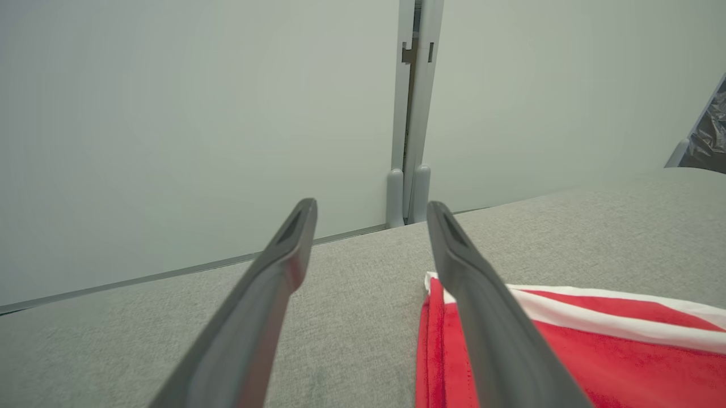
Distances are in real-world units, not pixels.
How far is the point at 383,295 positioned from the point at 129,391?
167 millimetres

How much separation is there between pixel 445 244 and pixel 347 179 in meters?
0.537

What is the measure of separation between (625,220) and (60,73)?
749 millimetres

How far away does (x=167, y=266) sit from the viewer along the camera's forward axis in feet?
1.915

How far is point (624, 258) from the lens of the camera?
9.40 inches

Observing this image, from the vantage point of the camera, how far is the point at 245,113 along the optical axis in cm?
47.7

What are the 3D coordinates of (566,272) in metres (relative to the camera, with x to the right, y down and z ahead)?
(0.170, 0.064, 0.226)

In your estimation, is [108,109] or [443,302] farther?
[108,109]

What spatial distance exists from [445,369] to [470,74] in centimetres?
56.8

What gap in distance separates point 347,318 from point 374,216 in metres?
0.504

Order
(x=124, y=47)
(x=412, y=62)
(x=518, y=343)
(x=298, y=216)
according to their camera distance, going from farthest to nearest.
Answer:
(x=412, y=62) → (x=124, y=47) → (x=298, y=216) → (x=518, y=343)

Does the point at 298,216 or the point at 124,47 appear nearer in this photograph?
the point at 298,216

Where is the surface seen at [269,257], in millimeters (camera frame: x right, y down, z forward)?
(-27, 18, 79)

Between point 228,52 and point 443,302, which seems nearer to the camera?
point 443,302

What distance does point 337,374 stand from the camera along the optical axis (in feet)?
0.530

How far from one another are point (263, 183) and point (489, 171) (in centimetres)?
56.4

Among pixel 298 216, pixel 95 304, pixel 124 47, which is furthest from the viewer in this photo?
pixel 124 47

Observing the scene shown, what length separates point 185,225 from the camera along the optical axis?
55.0 cm

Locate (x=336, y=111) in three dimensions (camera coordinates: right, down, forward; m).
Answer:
(-0.051, -0.161, 0.526)

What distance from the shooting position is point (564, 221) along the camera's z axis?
29.2 centimetres

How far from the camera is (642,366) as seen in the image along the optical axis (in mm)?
141

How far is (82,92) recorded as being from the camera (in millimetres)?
388

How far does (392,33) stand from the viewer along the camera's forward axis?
1.592 ft
